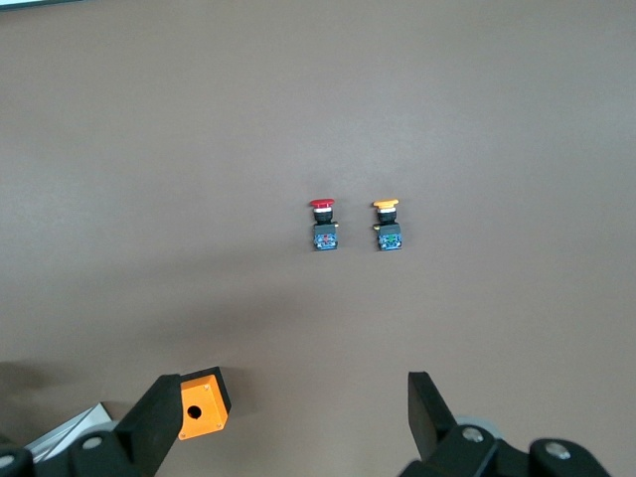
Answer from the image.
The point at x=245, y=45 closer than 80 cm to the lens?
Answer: Yes
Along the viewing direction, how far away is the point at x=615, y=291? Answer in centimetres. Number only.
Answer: 63.5
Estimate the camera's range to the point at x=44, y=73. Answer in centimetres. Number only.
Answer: 58.2
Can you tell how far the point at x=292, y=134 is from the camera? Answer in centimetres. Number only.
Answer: 59.7
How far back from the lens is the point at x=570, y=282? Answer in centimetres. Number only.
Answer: 63.2
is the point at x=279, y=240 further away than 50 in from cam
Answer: No
